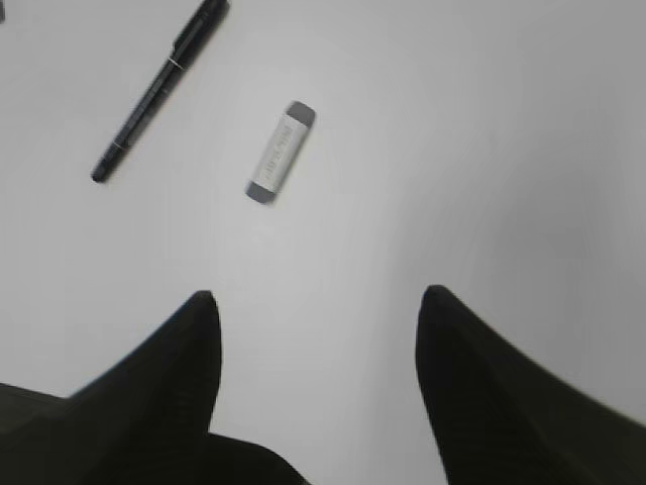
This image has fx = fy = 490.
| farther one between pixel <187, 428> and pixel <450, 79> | pixel <450, 79> |
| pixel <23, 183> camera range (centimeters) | 32.5 |
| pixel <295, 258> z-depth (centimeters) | 30.8 |
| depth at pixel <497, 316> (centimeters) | 29.6 |
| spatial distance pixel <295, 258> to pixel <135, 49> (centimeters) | 16.5 |
